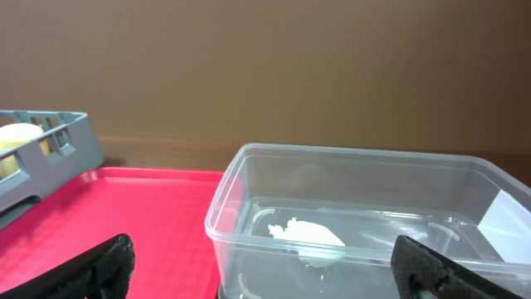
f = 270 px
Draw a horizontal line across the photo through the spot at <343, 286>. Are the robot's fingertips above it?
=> Yes.
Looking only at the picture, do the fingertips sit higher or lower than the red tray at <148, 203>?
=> The fingertips are lower in the picture.
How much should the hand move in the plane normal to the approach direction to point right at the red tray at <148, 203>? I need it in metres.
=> You'd move 0.181m to the left and 0.180m down.
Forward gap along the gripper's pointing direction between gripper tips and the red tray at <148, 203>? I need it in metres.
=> The red tray at <148, 203>: 0.271m.
